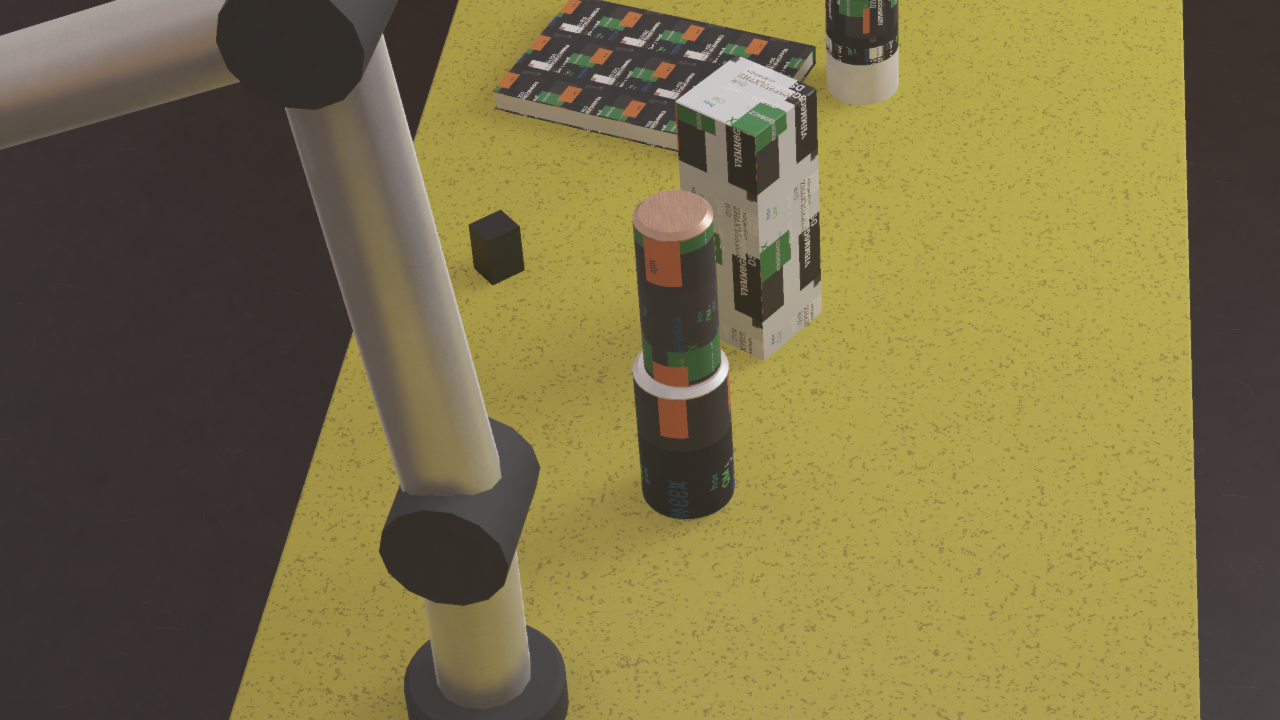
Along the camera's viewing axis, the book at x=630, y=68 is 2.4 meters out.
From the look of it, the box at x=756, y=198 is 2.0 meters from the camera.
In camera coordinates, the spot at pixel x=810, y=477 has a depth of 2.0 meters.
The camera is separated from the can at x=677, y=288 by 1.8 meters.
Between the spot at pixel x=369, y=176 and the spot at pixel x=632, y=355, the lens is nearest to the spot at pixel x=369, y=176.
The Euclidean distance from the can at x=677, y=288 to the box at x=756, y=198 measures 0.2 meters.
The vector from the spot at pixel x=320, y=65 to the book at x=630, y=68 has a length of 0.9 meters.
As for the spot at pixel x=522, y=68 and the spot at pixel x=689, y=490, the farther away is the spot at pixel x=522, y=68.
